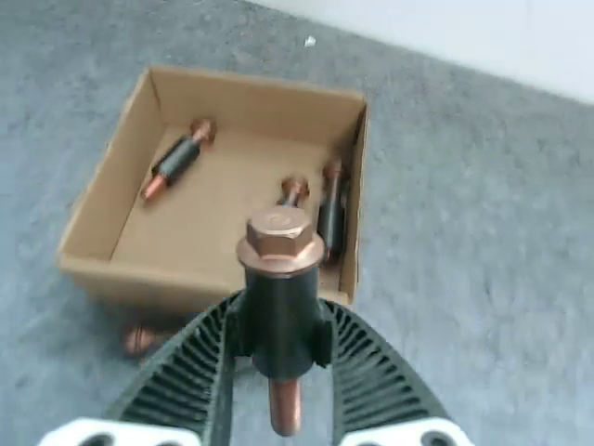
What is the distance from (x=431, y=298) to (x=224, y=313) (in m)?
0.189

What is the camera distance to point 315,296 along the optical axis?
0.350 feet

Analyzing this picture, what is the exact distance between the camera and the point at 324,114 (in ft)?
0.987

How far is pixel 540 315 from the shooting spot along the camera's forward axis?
0.267 meters

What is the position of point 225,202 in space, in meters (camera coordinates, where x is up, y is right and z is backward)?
(0.015, -0.058, -0.297)

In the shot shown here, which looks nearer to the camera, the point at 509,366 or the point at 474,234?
the point at 509,366

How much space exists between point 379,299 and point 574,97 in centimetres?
26.7

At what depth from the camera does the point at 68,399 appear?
22.7cm

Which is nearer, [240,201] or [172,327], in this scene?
[172,327]

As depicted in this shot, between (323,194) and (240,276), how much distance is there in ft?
0.280

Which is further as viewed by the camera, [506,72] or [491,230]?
[506,72]

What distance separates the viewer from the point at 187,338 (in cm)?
9.9

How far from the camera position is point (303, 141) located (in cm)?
32.8

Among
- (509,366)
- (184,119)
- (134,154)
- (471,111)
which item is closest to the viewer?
(509,366)

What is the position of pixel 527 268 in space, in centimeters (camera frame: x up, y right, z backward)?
(-3.0, 14.8, -28.4)

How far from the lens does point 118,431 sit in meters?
0.071

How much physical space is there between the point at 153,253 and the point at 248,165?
0.093 metres

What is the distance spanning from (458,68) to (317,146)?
0.537ft

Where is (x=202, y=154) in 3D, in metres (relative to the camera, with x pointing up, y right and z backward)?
(0.052, -0.080, -0.317)

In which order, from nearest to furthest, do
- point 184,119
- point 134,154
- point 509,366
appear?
point 509,366
point 134,154
point 184,119

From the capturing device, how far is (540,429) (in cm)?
23.3

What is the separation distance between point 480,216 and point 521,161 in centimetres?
6.9

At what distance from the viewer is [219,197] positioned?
0.299 m
